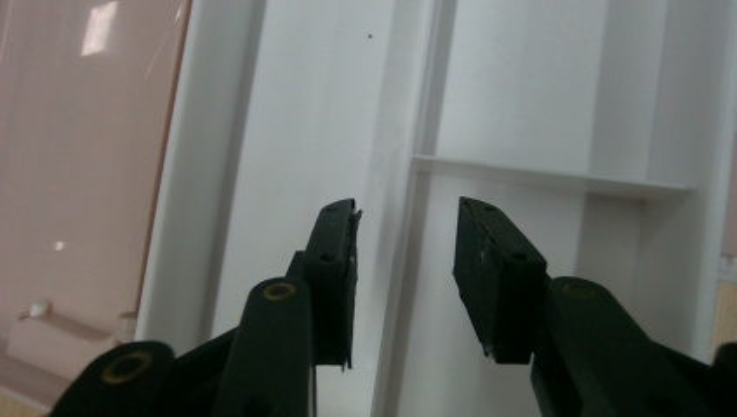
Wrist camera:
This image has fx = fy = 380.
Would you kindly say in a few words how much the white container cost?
The photo can't show its price.

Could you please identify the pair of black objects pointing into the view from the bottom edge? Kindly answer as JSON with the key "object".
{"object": "gripper fingers"}

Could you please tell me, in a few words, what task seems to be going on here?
Possibly reaching into a compartmented container.

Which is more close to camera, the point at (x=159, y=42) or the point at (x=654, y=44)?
The point at (x=654, y=44).

